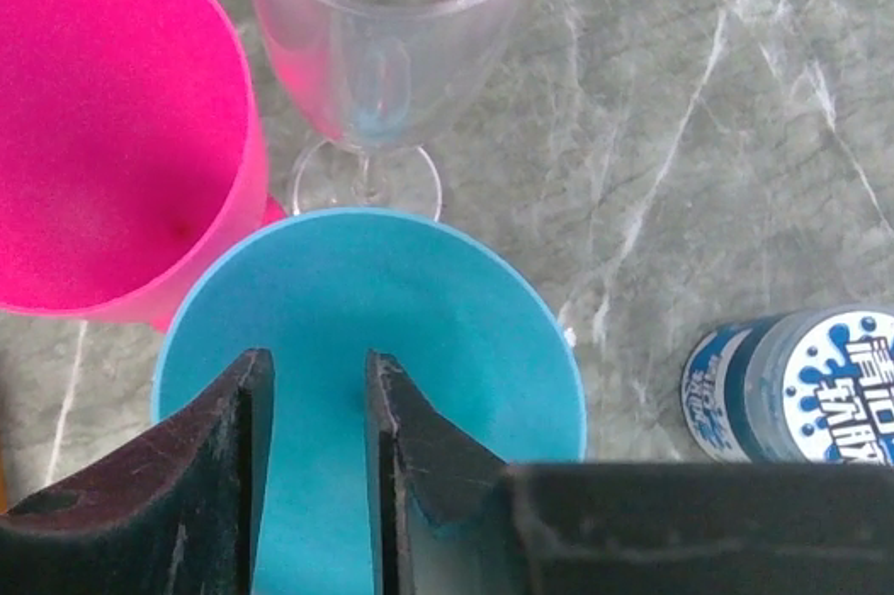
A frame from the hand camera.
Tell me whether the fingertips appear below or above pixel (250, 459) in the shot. above
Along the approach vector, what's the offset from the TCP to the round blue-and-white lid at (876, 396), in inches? 1.6
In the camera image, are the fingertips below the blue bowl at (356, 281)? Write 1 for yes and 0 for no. 1
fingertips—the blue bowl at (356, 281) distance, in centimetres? 2.3
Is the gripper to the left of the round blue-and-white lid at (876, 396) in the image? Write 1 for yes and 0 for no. 1
